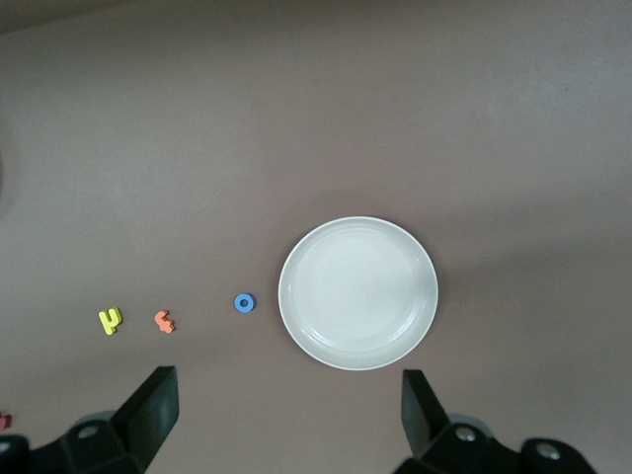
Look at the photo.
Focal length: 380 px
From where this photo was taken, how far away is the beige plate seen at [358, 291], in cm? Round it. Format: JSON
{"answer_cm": 50}
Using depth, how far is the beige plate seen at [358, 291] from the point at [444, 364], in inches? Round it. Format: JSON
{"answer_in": 6}
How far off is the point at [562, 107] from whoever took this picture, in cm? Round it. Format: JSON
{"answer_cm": 45}
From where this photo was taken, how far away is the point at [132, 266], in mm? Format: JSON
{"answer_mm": 506}
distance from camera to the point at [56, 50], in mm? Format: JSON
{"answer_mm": 470}
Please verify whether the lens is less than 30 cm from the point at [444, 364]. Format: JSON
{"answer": false}
